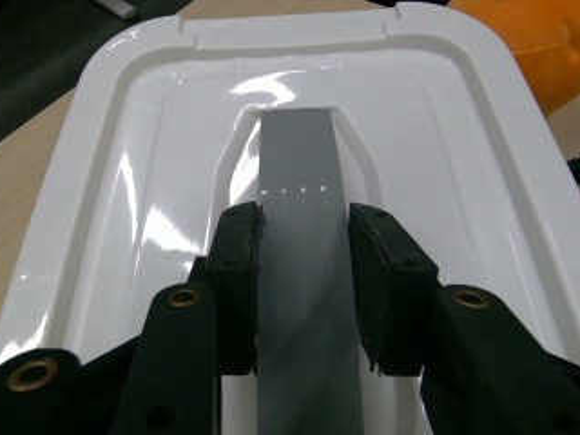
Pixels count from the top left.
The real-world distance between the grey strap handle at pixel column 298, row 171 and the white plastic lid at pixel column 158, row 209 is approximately 4.7 centimetres.
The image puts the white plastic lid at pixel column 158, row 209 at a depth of 12.4 centimetres.
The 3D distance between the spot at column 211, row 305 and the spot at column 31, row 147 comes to 41.0 centimetres.
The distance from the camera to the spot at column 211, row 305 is 6.5 centimetres.
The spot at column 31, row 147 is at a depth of 38.1 centimetres.
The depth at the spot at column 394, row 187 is 12.4 centimetres.
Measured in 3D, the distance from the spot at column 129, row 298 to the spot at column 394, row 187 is 8.4 centimetres.
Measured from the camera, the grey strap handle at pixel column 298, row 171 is 11.2 centimetres away.
